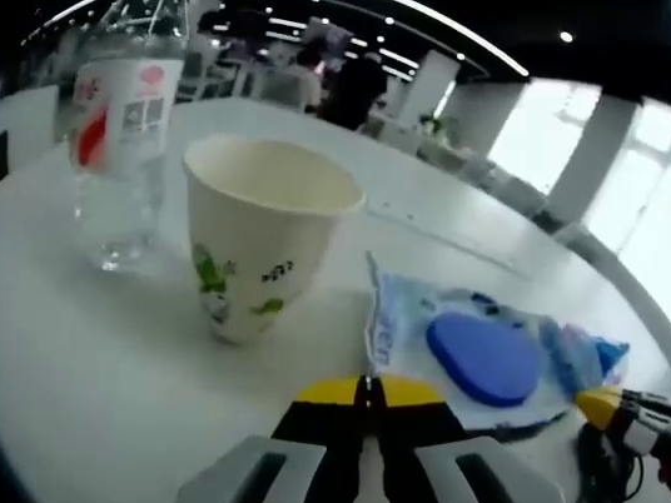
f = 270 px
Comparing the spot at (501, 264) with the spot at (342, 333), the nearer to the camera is the spot at (342, 333).
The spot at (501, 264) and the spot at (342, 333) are 29.6 cm apart.
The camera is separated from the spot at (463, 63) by 408.5 cm.
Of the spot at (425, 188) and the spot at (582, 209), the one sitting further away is the spot at (582, 209).
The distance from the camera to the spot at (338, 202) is 10.7 cm.
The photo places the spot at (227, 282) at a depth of 8.8 cm.
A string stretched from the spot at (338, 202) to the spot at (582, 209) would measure 295.7 cm.
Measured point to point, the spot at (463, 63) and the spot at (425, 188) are 581.4 cm apart.
